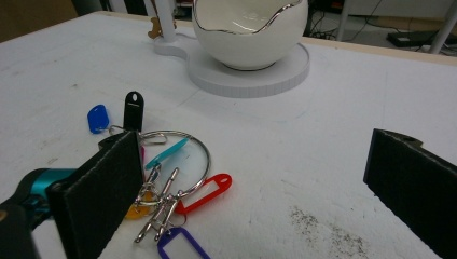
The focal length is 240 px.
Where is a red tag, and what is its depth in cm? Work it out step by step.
Location: (221, 180)
Endpoints: (175, 210), (230, 176)
Size in pixels = √((230 − 175)² + (210 − 176)²) = 65 px
Actual size ≈ 4.7 cm
Distance = focal length × actual size / size in pixels = 240 × 4.7 / 65 = 17.4 cm
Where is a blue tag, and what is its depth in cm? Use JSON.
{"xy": [97, 116], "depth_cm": 25.2}
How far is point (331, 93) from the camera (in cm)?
26.8
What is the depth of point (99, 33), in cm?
46.9
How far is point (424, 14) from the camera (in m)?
1.433
